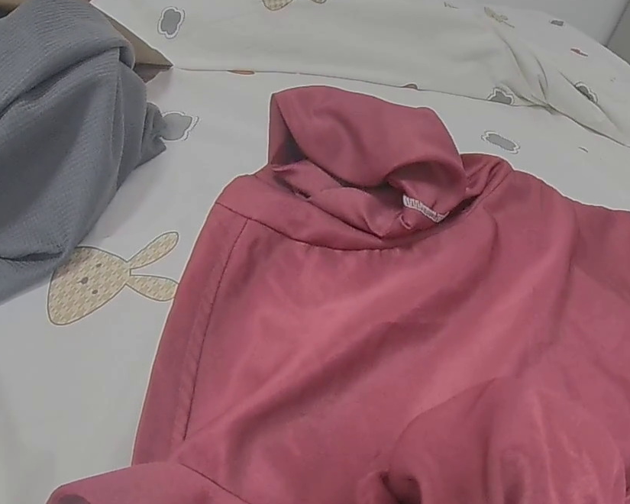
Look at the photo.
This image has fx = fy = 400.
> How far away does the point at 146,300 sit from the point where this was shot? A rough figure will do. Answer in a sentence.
The camera is 8in from the point at 146,300.
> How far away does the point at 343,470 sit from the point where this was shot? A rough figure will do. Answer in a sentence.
The camera is 5in from the point at 343,470.
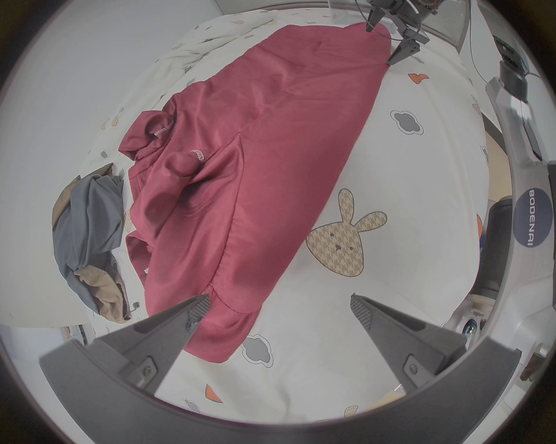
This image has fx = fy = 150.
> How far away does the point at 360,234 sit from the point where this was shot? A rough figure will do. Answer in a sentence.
The camera is 5in from the point at 360,234.
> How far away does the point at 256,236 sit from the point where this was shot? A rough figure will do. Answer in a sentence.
The camera is 5in from the point at 256,236.
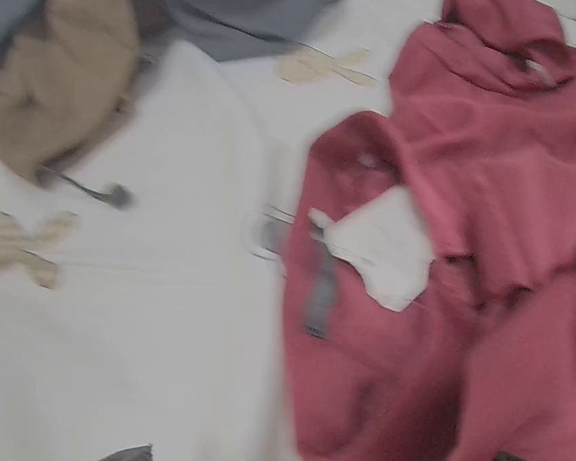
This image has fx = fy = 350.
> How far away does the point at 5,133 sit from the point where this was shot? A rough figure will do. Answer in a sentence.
The camera is 8in from the point at 5,133.
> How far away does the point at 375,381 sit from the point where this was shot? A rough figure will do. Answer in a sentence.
The camera is 5in from the point at 375,381.
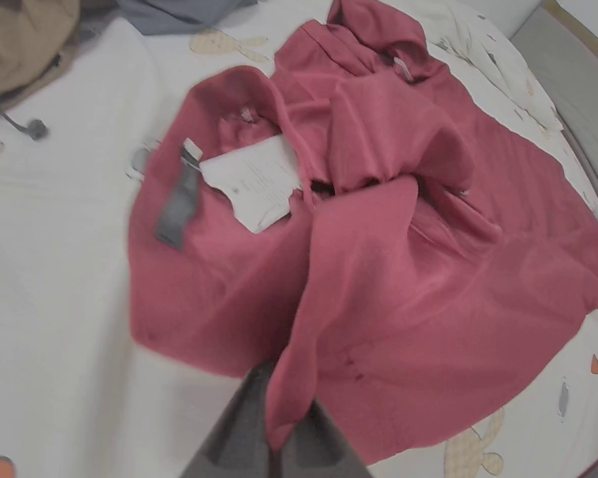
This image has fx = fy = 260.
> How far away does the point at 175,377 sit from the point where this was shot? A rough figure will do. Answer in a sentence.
The camera is 4in from the point at 175,377.
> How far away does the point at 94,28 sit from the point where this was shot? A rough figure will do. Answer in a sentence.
The camera is 7in from the point at 94,28.
